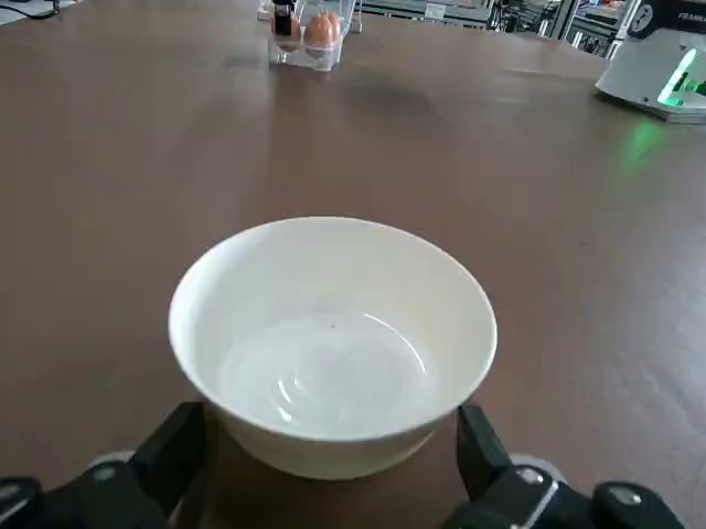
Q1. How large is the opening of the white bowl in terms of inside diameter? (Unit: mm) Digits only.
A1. 104

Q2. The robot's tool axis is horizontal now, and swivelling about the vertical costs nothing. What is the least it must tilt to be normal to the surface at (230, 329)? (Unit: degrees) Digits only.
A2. 23

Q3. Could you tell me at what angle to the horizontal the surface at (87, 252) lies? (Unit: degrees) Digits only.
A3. 0

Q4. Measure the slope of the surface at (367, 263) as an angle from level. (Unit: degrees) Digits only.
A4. 67

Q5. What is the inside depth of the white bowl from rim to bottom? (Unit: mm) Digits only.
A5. 42

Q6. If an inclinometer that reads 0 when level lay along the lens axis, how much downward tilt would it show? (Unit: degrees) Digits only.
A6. 37

